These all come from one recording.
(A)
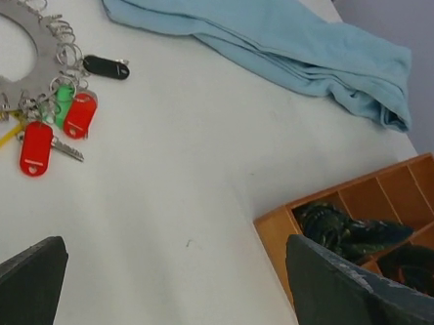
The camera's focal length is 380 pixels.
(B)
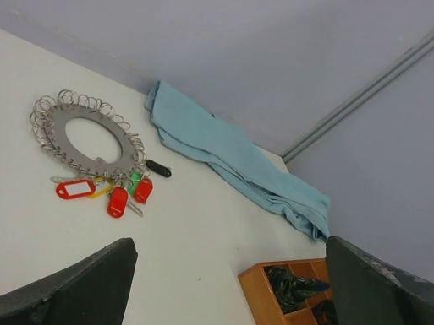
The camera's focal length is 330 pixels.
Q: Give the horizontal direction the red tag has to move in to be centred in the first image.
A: Right
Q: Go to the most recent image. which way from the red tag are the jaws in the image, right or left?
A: Right
